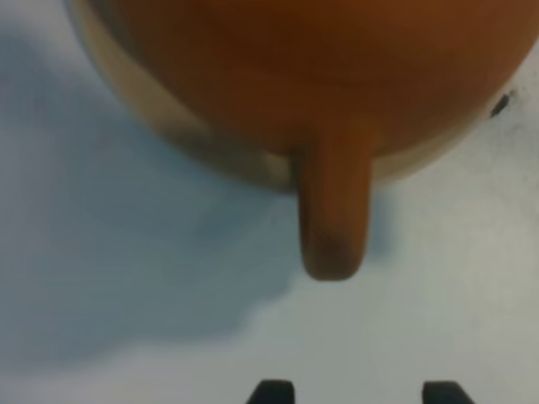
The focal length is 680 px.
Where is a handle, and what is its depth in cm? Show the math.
Pixel: (335, 165)
Opposite edges: (299, 195), (368, 204)
Size in pixels = √((368 - 299)² + (204 - 195)²) = 70 px
True size ≈ 1.3 cm
Distance = focal length · true size / size in pixels = 680 · 1.3 / 70 = 12.6 cm
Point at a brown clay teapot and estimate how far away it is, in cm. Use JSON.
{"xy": [333, 65], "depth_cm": 11.1}
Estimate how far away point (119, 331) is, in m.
0.179
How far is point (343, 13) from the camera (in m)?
0.107
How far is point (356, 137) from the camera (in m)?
0.119
